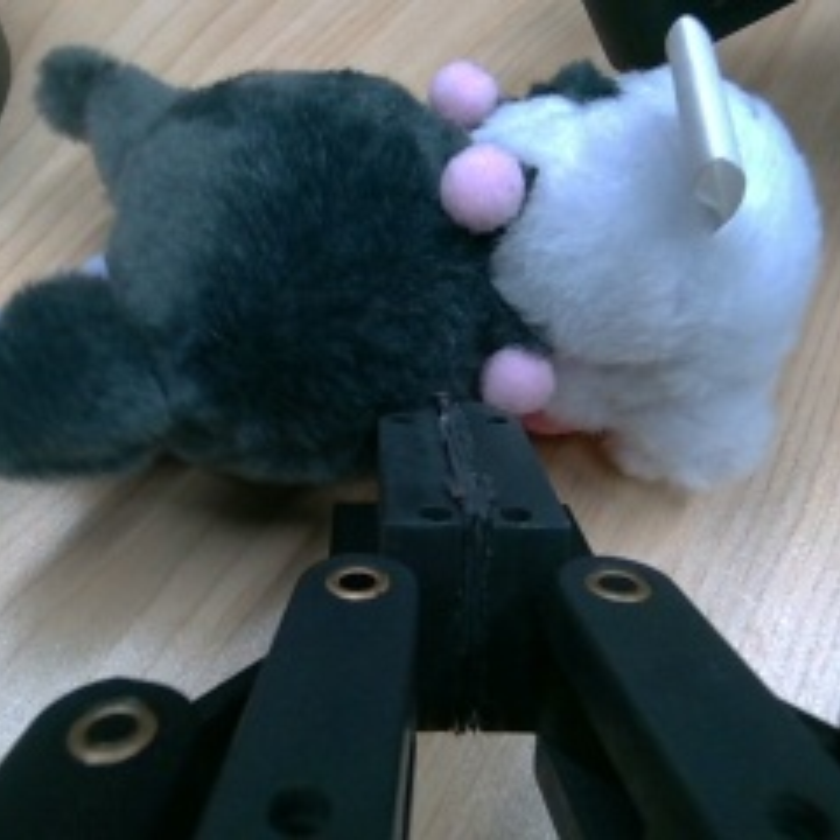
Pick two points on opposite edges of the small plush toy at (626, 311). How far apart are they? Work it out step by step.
True size: about 5.8 cm
Edge pixels: (626, 75), (626, 470)
Size in the image = 470 - 75 = 395 px
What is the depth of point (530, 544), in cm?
7.3
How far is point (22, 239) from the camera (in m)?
0.158
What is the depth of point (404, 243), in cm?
9.5
